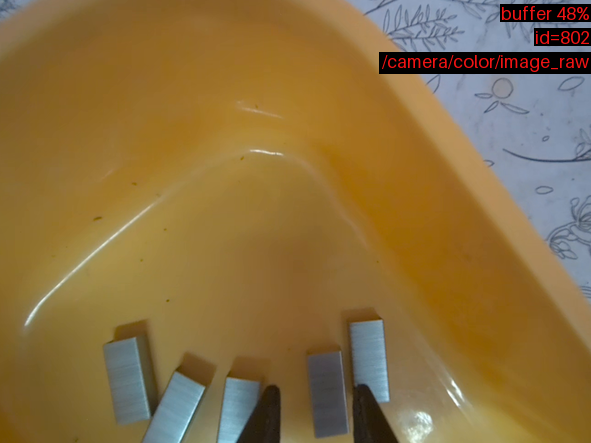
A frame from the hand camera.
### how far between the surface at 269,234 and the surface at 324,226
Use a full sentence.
The estimated distance from the surface at 324,226 to the surface at 269,234 is 0.021 meters.

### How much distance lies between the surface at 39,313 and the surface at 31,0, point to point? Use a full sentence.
The direct distance between the surface at 39,313 and the surface at 31,0 works out to 0.116 meters.

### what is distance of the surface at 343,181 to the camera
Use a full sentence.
Looking through the camera, the surface at 343,181 is about 0.115 meters away.

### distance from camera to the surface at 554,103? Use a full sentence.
The range from the camera to the surface at 554,103 is 0.119 meters.

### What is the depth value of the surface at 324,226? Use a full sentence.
The distance between the lens and the surface at 324,226 is 0.115 meters.

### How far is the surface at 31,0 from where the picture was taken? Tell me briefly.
The surface at 31,0 is at a depth of 0.133 meters.

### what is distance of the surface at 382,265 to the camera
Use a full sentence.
Along the camera's viewing axis, the surface at 382,265 is 0.113 meters out.

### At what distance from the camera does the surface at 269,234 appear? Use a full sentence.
By my estimate, the surface at 269,234 is 0.116 meters from the camera.

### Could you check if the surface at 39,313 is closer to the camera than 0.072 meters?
Nope

